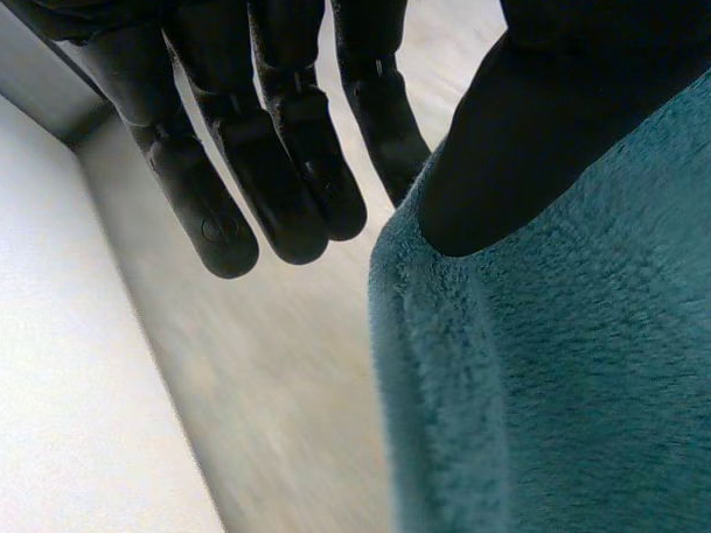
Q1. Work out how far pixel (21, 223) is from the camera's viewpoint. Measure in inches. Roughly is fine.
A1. 28in

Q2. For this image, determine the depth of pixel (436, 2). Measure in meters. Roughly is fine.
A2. 0.96m

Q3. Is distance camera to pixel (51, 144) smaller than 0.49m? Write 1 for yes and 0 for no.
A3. 0

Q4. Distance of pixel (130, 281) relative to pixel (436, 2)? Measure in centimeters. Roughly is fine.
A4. 85cm

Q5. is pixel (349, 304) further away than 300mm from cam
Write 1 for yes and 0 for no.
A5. 1

